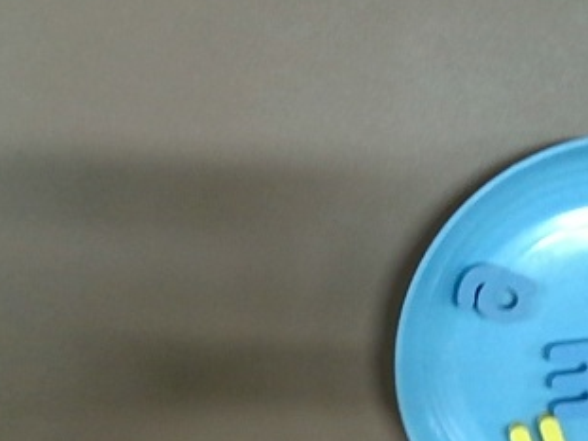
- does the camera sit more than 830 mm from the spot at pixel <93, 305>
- No
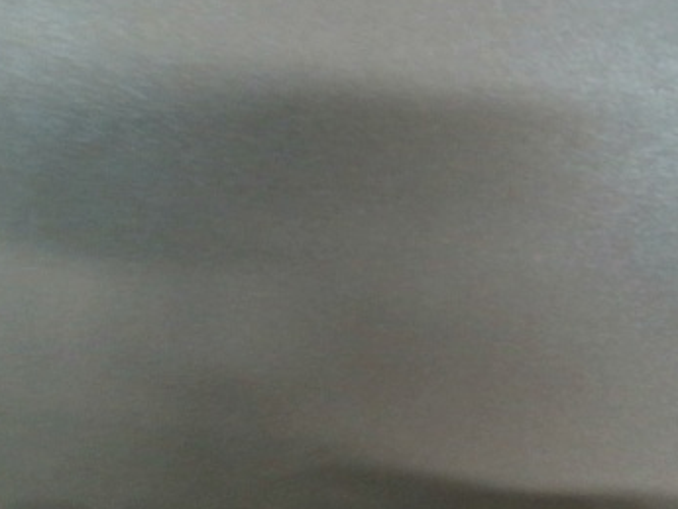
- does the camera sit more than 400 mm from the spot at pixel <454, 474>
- No
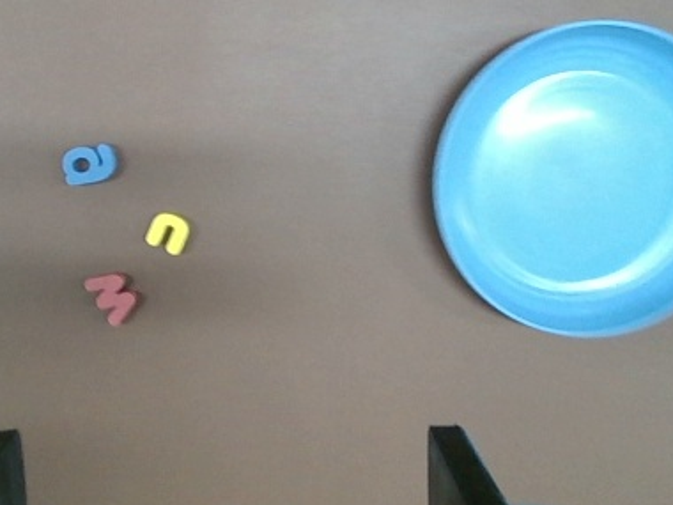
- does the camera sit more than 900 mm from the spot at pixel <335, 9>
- No
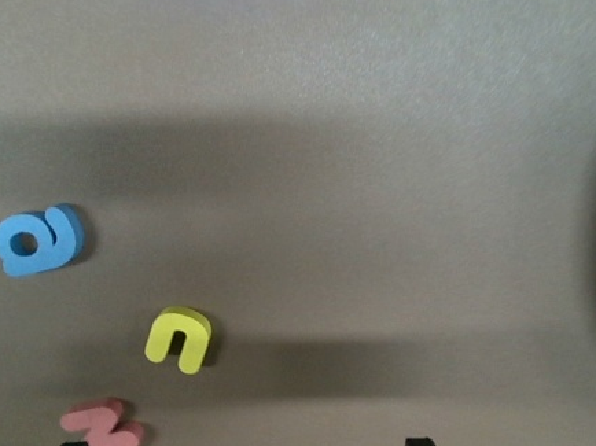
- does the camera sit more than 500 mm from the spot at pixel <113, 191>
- No
